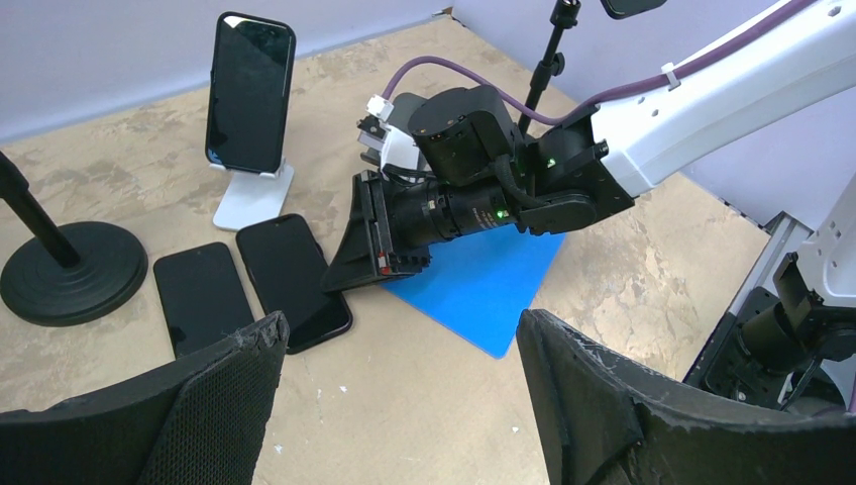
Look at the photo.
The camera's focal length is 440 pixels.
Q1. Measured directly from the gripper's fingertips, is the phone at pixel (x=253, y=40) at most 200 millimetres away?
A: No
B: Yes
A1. A

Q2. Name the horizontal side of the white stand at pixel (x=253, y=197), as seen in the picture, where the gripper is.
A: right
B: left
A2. A

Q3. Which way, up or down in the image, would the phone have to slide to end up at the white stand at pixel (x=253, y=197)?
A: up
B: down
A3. B

